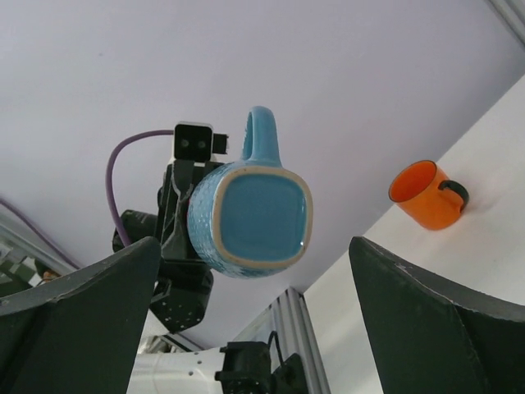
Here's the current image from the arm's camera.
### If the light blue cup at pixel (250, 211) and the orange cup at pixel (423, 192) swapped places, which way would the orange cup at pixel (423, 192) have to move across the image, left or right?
Left

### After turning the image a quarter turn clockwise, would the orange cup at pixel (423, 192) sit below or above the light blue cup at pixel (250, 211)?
Below

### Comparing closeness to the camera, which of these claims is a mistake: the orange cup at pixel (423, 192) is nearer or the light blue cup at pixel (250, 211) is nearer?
The orange cup is nearer

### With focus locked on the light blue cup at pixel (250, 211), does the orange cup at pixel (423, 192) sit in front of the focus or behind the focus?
Behind the focus

